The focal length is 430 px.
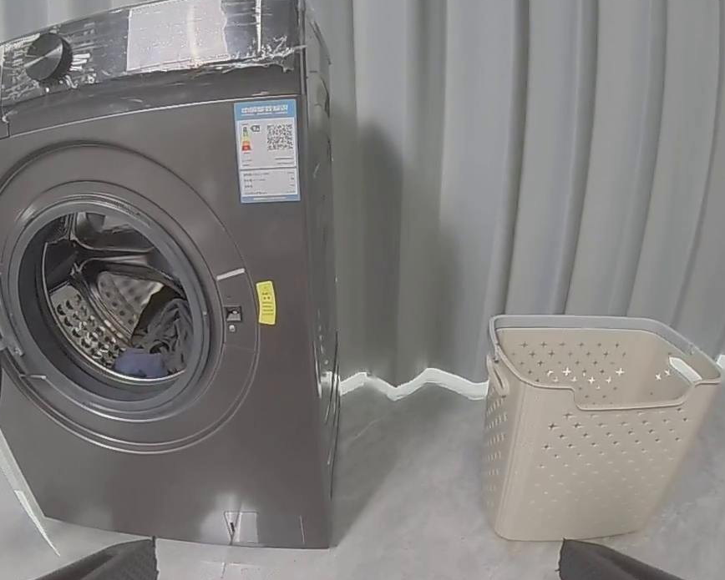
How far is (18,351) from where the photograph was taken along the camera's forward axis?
0.549 meters

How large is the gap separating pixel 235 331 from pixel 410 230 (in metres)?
0.610

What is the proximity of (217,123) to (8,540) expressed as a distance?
89.5 cm

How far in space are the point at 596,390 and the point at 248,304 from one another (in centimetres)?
73.3

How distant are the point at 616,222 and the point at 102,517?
137.0 centimetres

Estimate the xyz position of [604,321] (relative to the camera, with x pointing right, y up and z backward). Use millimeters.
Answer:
(483, -57, -800)

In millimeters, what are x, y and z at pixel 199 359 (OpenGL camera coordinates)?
(-216, -90, -545)

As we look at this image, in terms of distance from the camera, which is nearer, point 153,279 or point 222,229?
point 222,229

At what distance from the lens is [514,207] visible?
41.43 inches

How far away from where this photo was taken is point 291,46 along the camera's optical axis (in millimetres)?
412

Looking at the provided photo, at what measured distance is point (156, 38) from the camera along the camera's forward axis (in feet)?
1.335

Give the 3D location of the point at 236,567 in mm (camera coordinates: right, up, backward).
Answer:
(-218, -481, -643)

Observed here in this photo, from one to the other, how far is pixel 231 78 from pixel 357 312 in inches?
30.80

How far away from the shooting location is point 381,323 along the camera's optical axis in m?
1.144

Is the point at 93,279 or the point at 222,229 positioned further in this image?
the point at 93,279

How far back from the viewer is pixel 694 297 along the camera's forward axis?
114.0 cm

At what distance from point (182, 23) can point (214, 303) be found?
327mm

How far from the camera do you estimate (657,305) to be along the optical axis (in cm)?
113.8

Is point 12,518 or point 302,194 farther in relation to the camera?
point 12,518

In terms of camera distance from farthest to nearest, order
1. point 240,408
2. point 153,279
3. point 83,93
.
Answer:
point 153,279, point 240,408, point 83,93

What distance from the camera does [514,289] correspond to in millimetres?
1122

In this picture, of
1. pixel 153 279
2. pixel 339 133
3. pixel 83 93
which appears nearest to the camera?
pixel 83 93

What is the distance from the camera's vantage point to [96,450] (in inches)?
23.74
